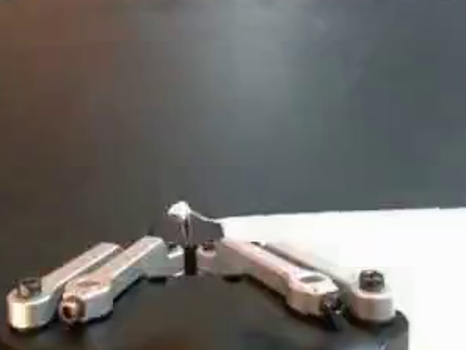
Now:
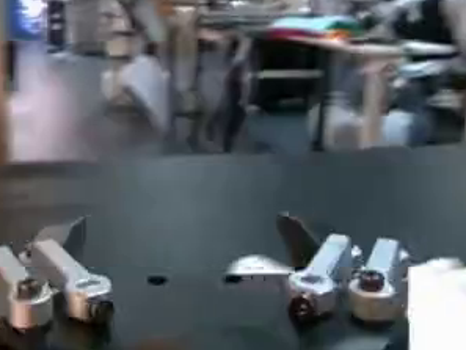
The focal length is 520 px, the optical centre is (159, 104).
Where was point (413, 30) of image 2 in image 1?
out of view
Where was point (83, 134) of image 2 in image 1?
out of view
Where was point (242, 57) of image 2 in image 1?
out of view
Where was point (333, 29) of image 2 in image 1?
out of view
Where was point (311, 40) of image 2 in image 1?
out of view
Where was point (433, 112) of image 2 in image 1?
out of view
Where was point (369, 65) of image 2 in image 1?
out of view
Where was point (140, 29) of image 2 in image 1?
out of view
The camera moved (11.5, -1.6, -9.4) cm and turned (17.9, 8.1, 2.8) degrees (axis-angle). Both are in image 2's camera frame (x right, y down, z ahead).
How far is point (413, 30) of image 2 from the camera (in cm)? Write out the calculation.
Same point in image 1: out of view, so can't triangulate
Depth: about 298.2 cm
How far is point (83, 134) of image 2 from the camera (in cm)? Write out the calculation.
Same point in image 1: out of view, so can't triangulate
Depth: about 361.1 cm
